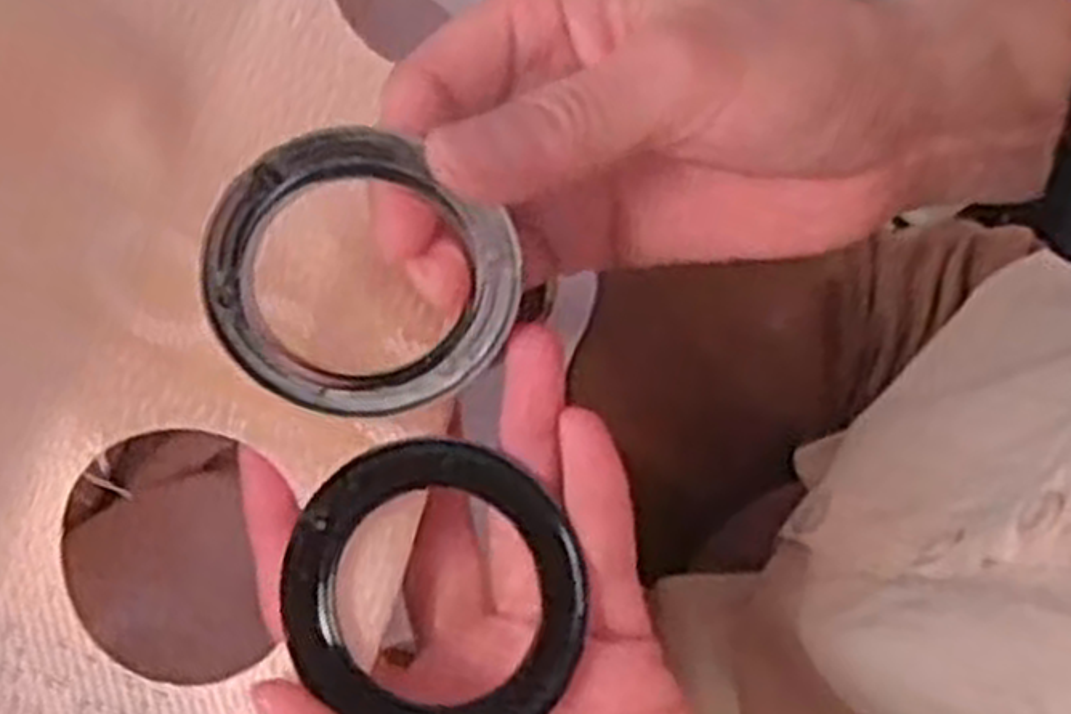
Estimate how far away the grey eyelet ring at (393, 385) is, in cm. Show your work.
Edge pixels: (199, 276), (524, 276)
Physical span ~ 6.7 cm
Span in pixels = 524 - 199 = 325 px
Focal length ~ 1270 px
Distance = focal length * physical span / span in pixels = 1270 * 6.7 / 325 = 26.2 cm
